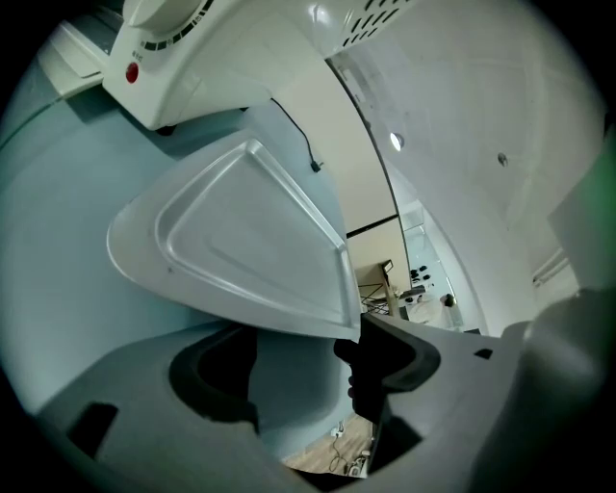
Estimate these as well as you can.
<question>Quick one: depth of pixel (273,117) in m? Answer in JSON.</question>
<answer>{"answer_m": 0.309}</answer>
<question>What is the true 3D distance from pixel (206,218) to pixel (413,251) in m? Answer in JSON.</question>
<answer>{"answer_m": 5.119}</answer>
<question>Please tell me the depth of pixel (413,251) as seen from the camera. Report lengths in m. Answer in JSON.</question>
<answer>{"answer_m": 3.933}</answer>
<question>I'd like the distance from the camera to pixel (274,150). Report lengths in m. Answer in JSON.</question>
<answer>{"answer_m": 0.245}</answer>
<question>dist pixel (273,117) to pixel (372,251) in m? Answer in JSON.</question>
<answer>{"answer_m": 1.133}</answer>
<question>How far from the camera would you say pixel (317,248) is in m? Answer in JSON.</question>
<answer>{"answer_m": 0.246}</answer>
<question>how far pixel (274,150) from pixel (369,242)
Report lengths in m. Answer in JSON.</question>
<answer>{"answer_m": 1.002}</answer>
